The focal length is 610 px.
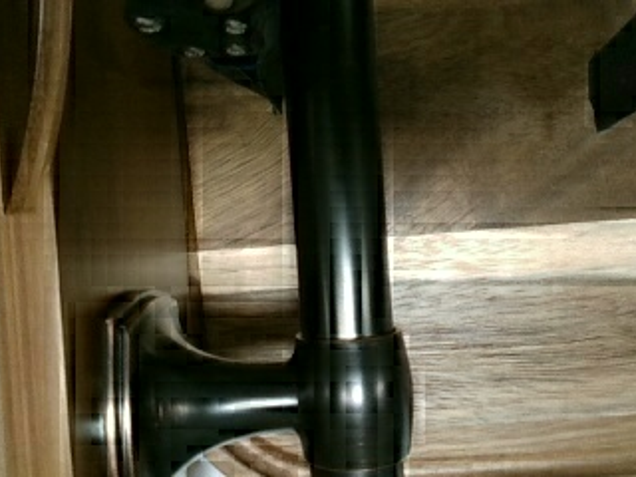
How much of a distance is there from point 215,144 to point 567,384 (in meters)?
0.140

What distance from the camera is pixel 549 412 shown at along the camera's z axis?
0.203 meters

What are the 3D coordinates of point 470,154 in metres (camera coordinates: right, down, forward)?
(0.050, -0.028, 0.201)

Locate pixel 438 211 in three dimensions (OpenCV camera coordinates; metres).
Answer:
(0.040, -0.009, 0.202)

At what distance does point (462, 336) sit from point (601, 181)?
6.8cm

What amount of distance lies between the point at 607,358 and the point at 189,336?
0.138 m

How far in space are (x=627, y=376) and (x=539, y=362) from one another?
2.9 cm

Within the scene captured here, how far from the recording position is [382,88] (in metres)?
0.201

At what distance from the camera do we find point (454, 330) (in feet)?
0.664

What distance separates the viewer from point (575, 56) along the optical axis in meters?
0.199

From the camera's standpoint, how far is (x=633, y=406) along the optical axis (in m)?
0.203

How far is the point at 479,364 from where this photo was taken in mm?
203

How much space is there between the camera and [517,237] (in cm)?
20.1

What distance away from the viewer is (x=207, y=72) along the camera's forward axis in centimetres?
20.4

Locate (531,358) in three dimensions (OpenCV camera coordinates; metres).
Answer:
(0.070, 0.039, 0.202)

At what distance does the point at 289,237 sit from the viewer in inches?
8.01

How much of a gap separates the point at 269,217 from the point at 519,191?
0.271ft

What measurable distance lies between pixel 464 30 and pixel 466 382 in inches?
4.54
